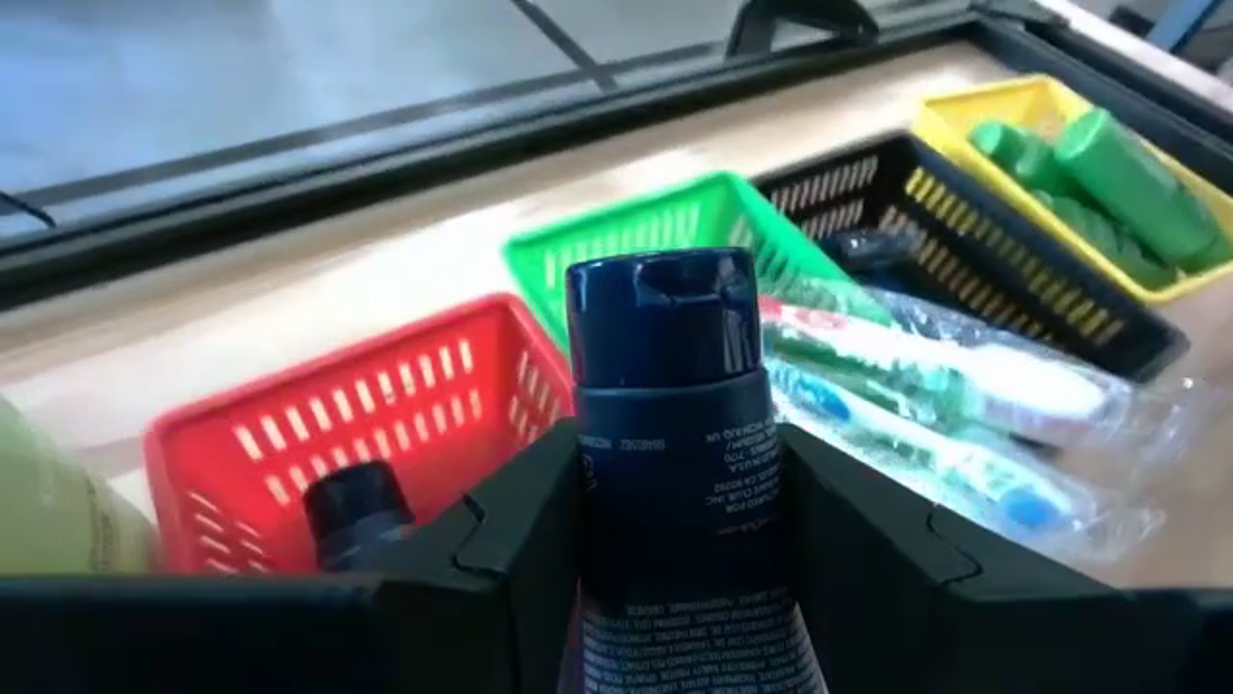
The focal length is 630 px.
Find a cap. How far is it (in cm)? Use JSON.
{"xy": [659, 320], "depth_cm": 8.5}
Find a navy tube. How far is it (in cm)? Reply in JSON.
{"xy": [665, 484], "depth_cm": 8.6}
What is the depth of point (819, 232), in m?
0.32
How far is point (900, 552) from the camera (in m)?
0.06
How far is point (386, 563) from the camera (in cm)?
6.1
